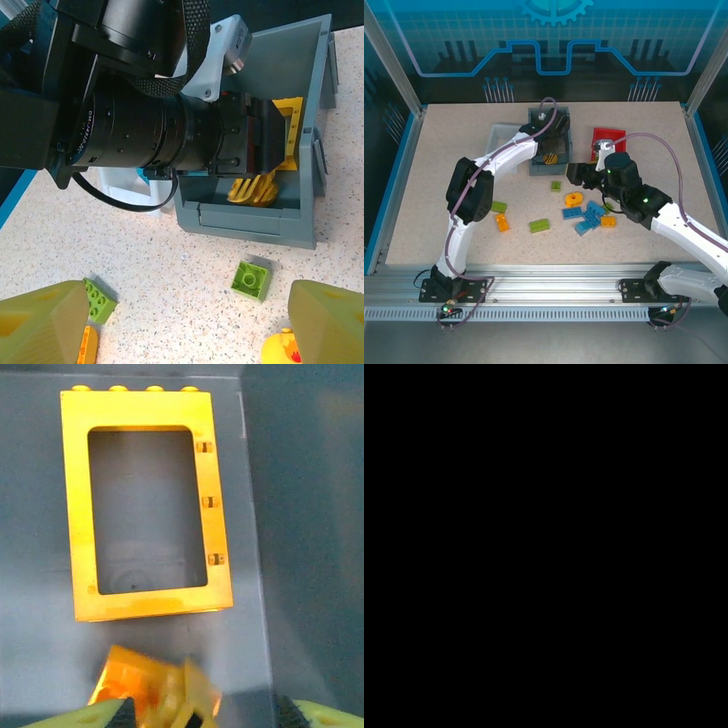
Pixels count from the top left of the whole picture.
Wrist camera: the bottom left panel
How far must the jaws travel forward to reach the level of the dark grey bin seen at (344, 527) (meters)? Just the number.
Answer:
0.044
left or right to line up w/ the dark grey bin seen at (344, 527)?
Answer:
right
